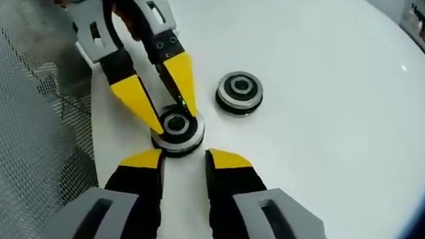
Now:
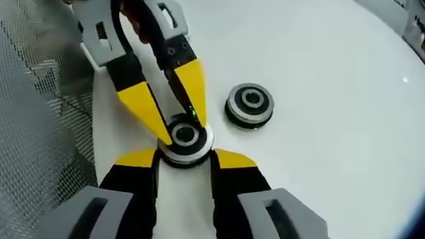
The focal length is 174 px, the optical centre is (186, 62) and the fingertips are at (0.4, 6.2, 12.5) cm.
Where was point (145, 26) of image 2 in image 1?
[136, 24]
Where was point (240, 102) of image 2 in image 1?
[230, 89]
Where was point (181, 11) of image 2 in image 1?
[169, 8]
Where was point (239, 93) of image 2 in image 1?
[229, 81]
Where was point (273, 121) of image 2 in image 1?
[263, 107]
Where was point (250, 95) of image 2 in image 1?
[239, 82]
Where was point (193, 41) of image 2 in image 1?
[181, 35]
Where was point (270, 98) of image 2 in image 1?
[259, 84]
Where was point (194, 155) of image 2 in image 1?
[185, 143]
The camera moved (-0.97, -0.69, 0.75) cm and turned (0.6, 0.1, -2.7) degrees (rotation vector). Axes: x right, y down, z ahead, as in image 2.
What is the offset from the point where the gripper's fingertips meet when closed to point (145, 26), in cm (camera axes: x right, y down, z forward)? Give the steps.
In image 1: (136, 24)
Lens distortion: small
Without the rotation = (136, 24) rotated by (-0.6, -0.1, 2.7) degrees = (138, 24)
Disparity in x = 138 - 145 = -7 px, too small to triangulate
Estimated depth ≈ 13.9 cm
Right of the camera = (x - centre x) * depth / focal length = (145 - 186) * 13.9 / 174 = -3.3 cm
Down from the camera = (y - centre y) * depth / focal length = (26 - 62) * 13.9 / 174 = -2.9 cm
From the fingertips = (right, down, depth) - fingertips = (-3.3, -2.9, 13.9) - (0.4, 6.2, 12.5) = (-3.7, -9.1, 1.4) cm
Would closing now pinch that exact spot? no
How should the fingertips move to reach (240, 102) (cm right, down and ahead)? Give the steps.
In image 1: (230, 89)
Lens distortion: too large to triangulate
Estimated depth ≈ 13.7 cm
Right of the camera ≈ 4.5 cm
Down from the camera ≈ 3.3 cm
From the fingertips = (right, down, depth) - fingertips = (4.5, 3.3, 13.7) - (0.4, 6.2, 12.5) = (4.1, -2.9, 1.2) cm
Would closing now pinch that exact spot? no
